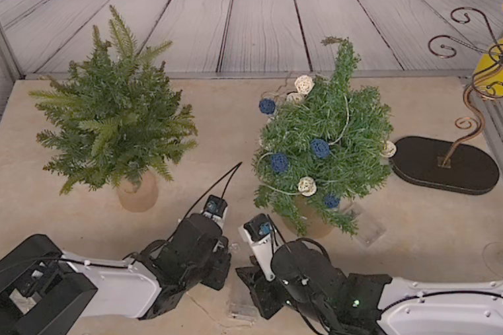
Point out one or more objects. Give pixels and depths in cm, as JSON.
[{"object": "left fern tree wooden base", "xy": [137, 189], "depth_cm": 97.4}, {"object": "yellow plastic goblet", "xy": [500, 70], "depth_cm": 84.0}]
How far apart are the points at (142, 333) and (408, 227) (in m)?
0.536
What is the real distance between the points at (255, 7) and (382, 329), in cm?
74.5
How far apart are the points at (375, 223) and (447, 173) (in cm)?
19.7
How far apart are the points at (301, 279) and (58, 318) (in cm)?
30.3
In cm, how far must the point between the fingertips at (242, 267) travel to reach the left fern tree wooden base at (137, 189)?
26.6
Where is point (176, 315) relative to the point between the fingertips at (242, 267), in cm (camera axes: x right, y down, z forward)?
-11.5, 9.4, 3.2
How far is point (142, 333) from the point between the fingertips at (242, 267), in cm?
20.7
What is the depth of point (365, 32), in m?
1.185
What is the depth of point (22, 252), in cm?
50.6
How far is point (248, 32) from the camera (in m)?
1.186
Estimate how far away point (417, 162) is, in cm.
105.4
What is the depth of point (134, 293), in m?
0.614
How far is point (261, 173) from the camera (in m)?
0.833
